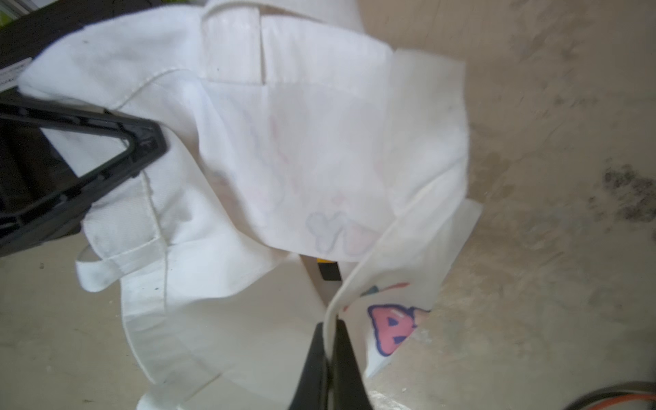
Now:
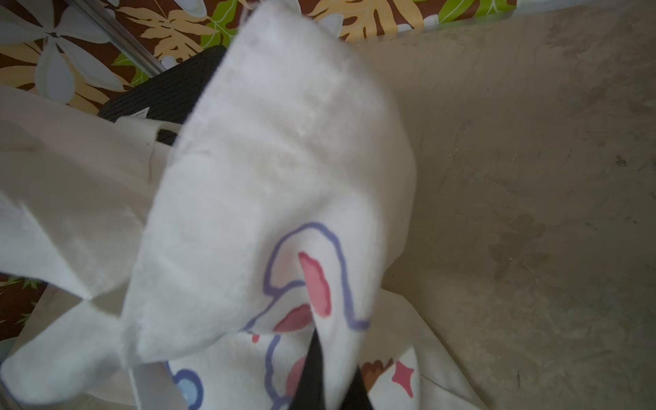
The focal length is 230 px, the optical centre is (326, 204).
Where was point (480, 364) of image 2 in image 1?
[471, 286]
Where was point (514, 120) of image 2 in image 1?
[476, 67]
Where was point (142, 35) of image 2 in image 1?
out of view
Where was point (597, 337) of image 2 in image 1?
[553, 243]
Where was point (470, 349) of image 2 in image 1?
[462, 276]
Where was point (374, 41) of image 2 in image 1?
out of view
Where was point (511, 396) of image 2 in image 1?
[497, 305]
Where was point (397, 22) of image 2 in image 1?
out of view
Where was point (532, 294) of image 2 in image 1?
[505, 220]
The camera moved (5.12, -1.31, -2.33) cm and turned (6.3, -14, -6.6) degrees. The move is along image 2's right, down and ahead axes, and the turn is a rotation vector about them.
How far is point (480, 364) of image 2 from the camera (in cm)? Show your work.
In image 1: (471, 286)
Lens distortion: small, but non-square pixels can throw off triangulation
Estimated depth ≈ 21.0 cm
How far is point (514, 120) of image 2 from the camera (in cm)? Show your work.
In image 1: (476, 67)
Lens distortion: small, but non-square pixels can throw off triangulation
Estimated depth ≈ 27.9 cm
